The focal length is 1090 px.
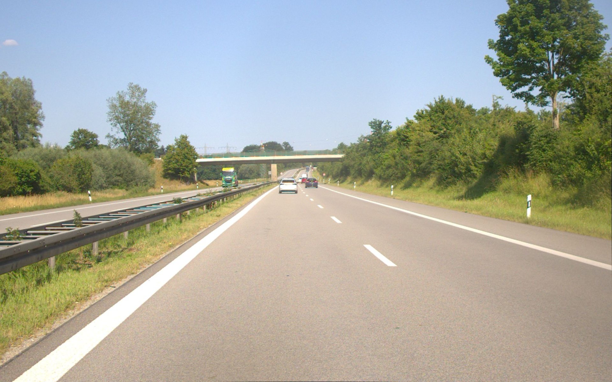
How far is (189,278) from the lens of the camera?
1600 cm

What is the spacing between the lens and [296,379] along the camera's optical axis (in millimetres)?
8202

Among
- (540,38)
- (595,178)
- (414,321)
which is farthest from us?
(540,38)

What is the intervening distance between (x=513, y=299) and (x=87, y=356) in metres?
6.21

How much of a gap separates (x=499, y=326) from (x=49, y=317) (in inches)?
182

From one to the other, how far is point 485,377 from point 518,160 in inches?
2114

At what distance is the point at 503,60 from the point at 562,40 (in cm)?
352

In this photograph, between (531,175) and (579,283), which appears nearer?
(579,283)

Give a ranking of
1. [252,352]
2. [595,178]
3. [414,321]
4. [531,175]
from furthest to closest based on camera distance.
[531,175] > [595,178] > [414,321] > [252,352]

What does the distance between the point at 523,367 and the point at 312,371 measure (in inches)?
67.9

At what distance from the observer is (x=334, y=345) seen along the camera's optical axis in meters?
9.89

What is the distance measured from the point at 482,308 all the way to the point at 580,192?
113 feet

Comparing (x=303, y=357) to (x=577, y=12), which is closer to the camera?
(x=303, y=357)

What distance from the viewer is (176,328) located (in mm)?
10884

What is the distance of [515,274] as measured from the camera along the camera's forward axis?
17.1 meters

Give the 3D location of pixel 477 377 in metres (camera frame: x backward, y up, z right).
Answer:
(-8.37, -1.45, 1.33)

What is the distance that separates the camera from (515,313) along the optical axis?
12.1 m

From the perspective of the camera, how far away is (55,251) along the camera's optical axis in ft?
48.0

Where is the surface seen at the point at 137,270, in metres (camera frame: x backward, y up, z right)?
(-16.91, -1.29, -2.57)

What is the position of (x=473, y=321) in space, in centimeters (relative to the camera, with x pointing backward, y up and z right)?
(-1143, -140, 177)

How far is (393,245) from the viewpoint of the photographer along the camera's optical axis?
23769mm

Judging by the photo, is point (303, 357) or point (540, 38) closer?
point (303, 357)

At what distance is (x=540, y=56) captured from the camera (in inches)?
2098
